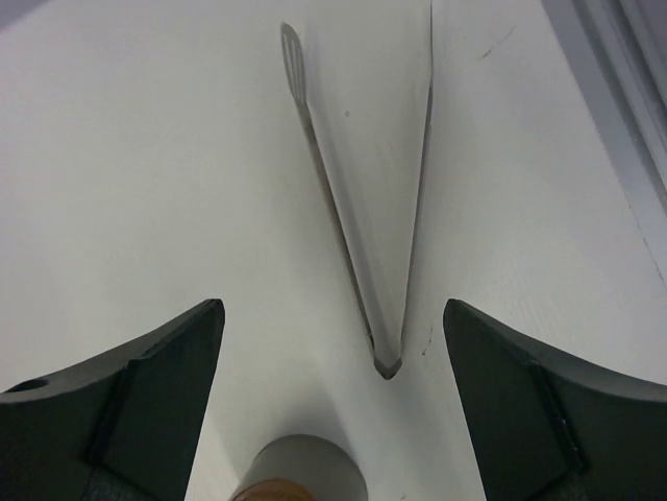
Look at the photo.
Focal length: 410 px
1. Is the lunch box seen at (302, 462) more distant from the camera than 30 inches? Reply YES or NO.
NO.
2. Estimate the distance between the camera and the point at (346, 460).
12.9 inches.
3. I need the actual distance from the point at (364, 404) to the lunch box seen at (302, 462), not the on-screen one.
2.6 inches.
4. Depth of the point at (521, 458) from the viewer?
3.5 inches.
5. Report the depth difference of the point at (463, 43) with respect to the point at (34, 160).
-2.7 inches.
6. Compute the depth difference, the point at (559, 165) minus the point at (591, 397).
9.1 inches.
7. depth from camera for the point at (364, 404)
13.0 inches.
